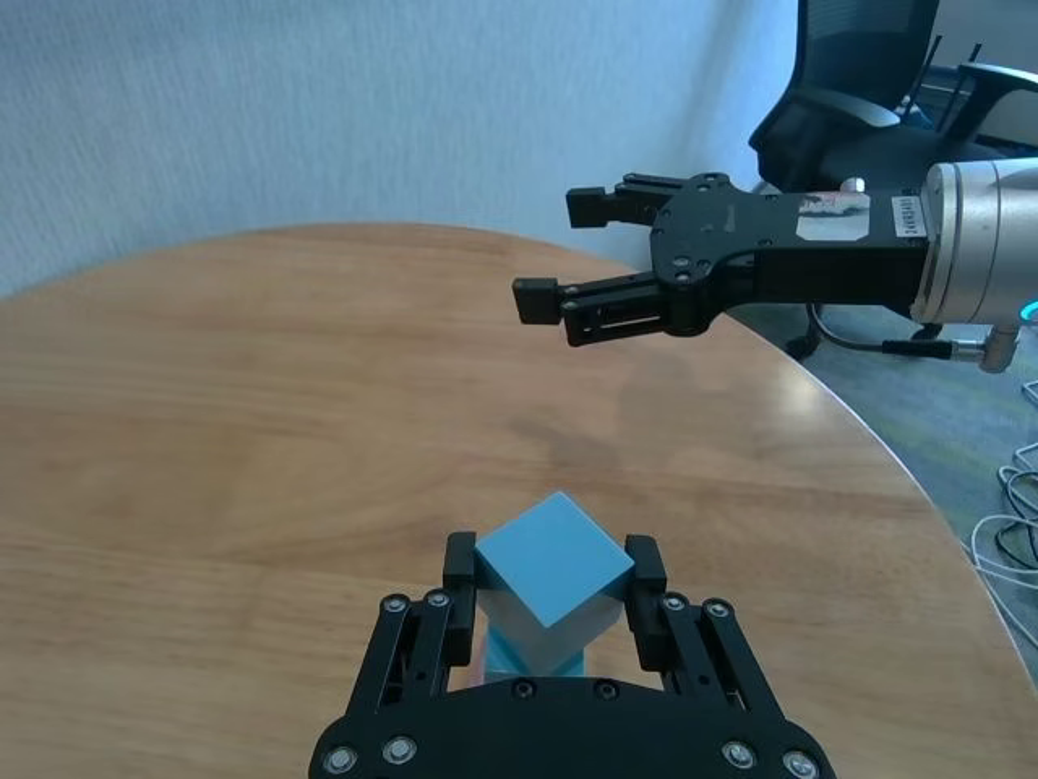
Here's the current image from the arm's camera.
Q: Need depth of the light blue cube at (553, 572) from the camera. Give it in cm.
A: 16.0 centimetres
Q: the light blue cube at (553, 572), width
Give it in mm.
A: 41 millimetres
